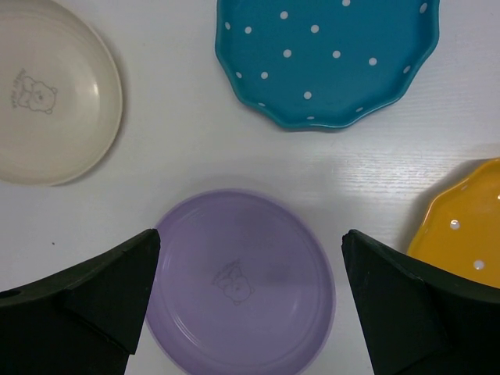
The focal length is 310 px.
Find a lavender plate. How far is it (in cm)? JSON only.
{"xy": [242, 302], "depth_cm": 31.5}
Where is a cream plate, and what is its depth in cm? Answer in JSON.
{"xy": [61, 101], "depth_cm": 35.7}
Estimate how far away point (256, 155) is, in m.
0.310
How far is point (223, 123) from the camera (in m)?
0.317
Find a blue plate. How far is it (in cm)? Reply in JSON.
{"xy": [318, 62], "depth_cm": 28.5}
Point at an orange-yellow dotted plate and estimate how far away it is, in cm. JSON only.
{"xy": [457, 238], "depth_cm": 26.4}
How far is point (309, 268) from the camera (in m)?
0.300
